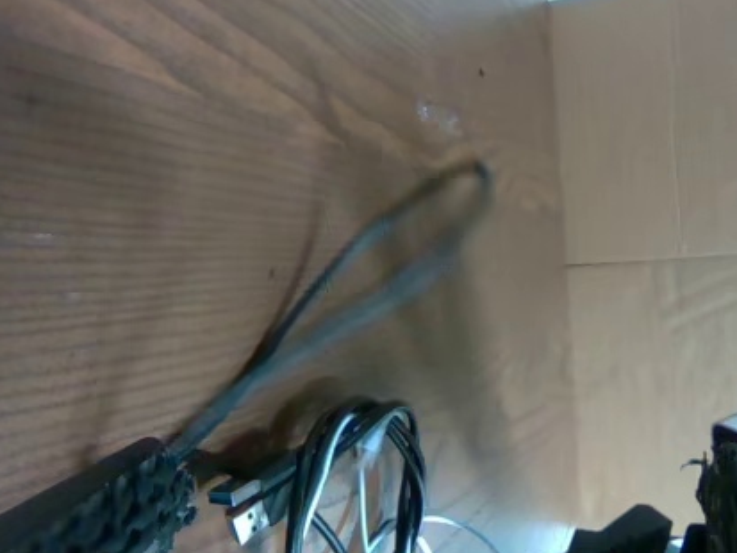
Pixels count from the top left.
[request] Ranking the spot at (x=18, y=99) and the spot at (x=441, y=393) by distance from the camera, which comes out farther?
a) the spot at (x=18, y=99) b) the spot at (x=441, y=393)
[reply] b
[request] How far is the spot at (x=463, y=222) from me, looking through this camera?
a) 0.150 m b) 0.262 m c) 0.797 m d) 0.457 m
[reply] d
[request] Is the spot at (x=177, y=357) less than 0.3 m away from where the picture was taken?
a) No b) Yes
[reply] b
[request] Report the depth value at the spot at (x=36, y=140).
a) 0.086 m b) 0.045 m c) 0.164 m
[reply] c
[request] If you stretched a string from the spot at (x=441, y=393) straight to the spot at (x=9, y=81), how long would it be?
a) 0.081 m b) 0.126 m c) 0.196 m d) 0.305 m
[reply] d
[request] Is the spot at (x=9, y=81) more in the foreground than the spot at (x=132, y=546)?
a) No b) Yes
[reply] a
